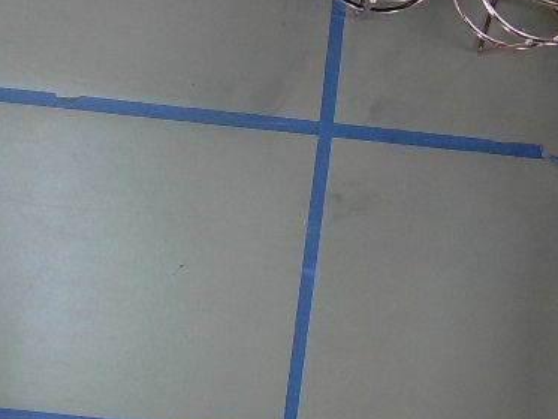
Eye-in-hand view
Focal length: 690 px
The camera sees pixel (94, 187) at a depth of 49.7 centimetres.
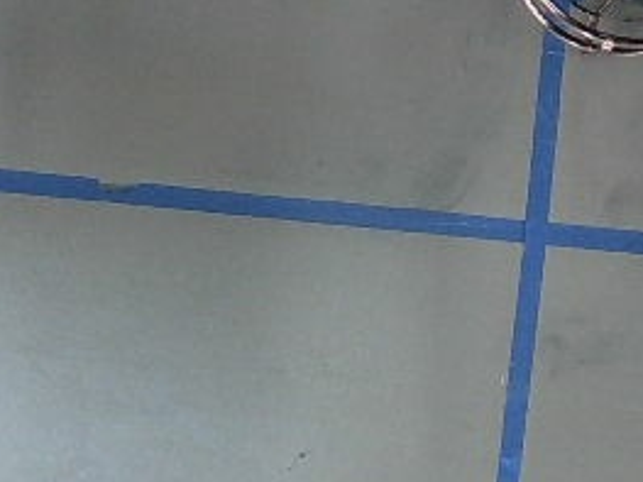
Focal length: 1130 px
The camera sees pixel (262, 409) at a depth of 50.9 centimetres.
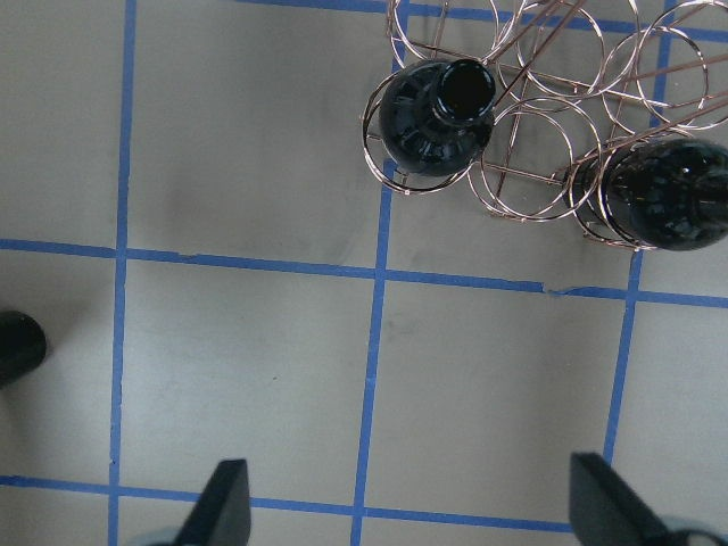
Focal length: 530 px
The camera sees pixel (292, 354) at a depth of 50.5 centimetres.
